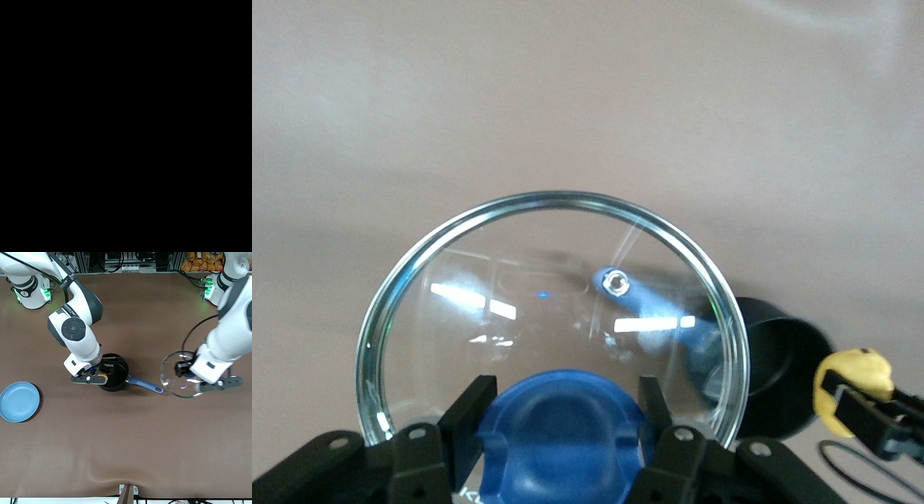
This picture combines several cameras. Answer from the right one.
From the viewpoint of this photo, the potato at (851,380) is 15.1 inches away.
Pixel (755,317) appears at a camera distance of 18.9 inches.
The difference in camera distance, the pot at (782,368) minus the blue knob at (563,421), is 16.5 inches.
